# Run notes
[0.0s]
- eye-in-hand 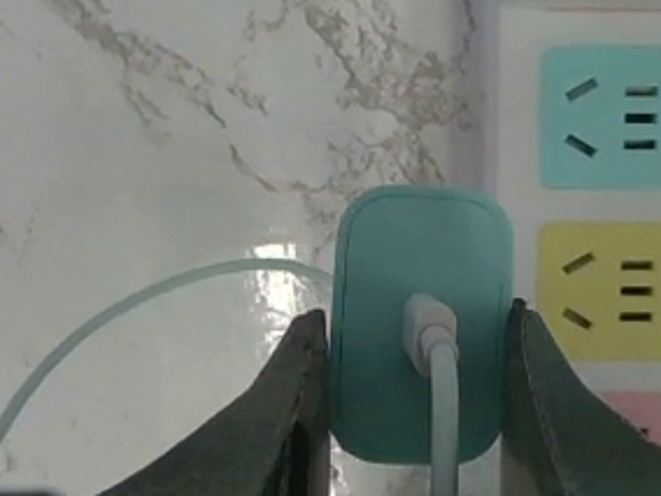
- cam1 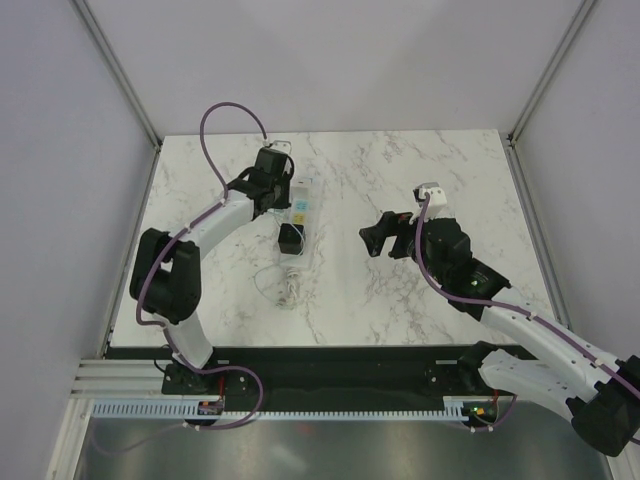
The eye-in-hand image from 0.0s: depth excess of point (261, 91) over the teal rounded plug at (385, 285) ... 112 mm
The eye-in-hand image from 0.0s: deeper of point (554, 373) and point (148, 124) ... Point (148, 124)
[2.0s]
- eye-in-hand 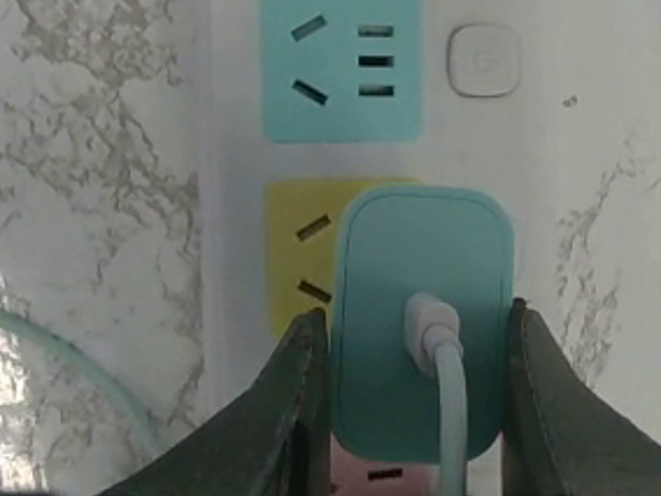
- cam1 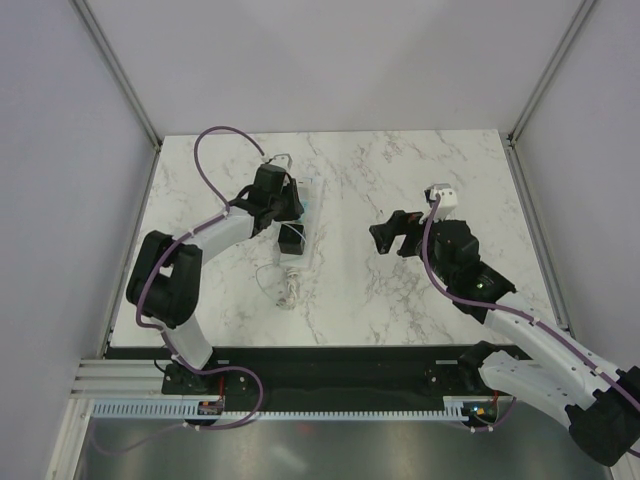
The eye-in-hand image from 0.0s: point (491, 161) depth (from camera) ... 243 mm
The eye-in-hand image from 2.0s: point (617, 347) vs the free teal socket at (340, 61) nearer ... The free teal socket at (340, 61)
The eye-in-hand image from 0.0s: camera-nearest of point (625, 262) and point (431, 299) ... Point (431, 299)
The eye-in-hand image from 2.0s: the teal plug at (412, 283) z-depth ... 138 mm
